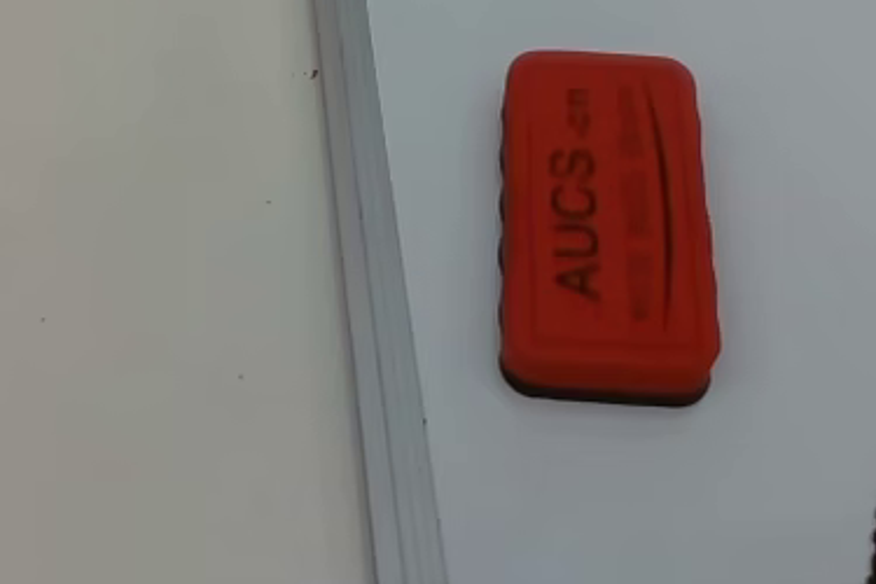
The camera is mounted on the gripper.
The eraser at (606, 227) is approximately 4.7 cm in width.
Along the camera's viewing axis, the eraser at (606, 227) is 32.0 cm out.
